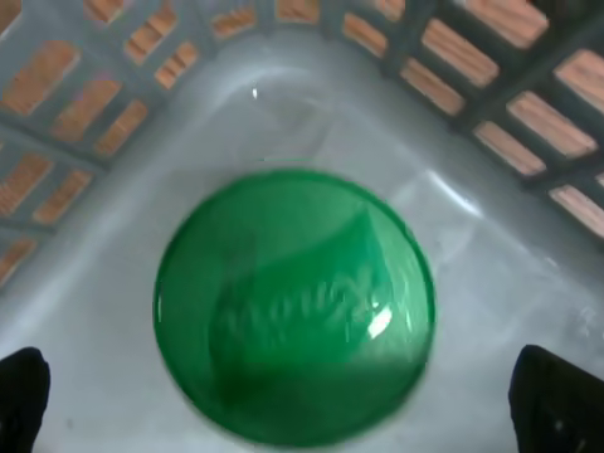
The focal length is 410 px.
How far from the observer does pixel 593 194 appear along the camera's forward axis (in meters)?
0.144

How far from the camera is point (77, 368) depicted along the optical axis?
0.087 metres

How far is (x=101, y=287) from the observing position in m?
0.177

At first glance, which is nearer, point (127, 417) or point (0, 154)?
point (0, 154)

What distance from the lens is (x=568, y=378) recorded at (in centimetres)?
7.7

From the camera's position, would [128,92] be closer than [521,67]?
No

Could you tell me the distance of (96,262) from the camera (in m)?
0.177

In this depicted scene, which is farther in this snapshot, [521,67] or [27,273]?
[27,273]

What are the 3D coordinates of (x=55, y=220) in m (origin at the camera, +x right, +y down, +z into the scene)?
(-0.102, -0.002, 0.161)

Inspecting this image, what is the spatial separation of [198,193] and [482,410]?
0.151m

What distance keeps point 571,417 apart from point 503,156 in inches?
4.24

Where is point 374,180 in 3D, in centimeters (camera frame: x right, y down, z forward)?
(3.0, -2.0, 17.8)

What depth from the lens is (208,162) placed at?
0.580ft

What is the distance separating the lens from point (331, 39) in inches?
6.49

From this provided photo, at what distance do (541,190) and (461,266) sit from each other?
0.136 feet

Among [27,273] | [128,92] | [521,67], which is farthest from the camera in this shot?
[27,273]

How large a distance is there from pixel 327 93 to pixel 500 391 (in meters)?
0.144

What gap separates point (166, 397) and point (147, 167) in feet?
0.336

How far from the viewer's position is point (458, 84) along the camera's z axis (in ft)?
0.468

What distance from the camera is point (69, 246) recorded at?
172mm

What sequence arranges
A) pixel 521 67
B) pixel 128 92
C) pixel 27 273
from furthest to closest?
pixel 27 273
pixel 128 92
pixel 521 67

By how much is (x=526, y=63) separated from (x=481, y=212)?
0.073 metres

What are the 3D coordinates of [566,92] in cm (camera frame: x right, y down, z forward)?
(7.1, -3.6, 11.6)
